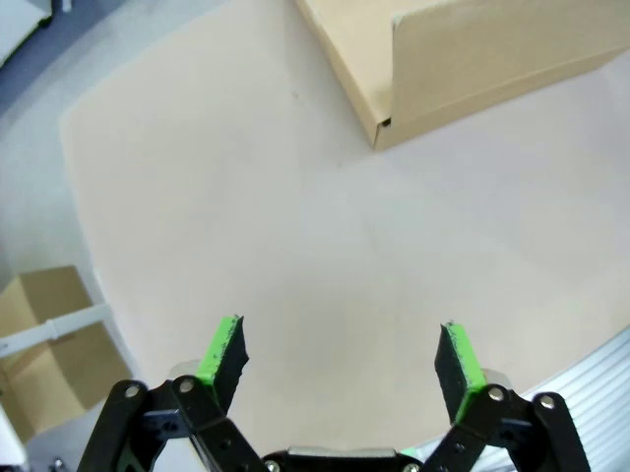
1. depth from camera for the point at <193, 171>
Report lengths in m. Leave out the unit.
0.385
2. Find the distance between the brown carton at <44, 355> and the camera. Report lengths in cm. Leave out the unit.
103.7
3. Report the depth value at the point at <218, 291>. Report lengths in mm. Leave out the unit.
387
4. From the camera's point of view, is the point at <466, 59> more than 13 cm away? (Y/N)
Y
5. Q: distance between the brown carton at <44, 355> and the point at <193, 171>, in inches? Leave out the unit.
48.3
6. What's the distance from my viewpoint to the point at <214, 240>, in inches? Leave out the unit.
15.1
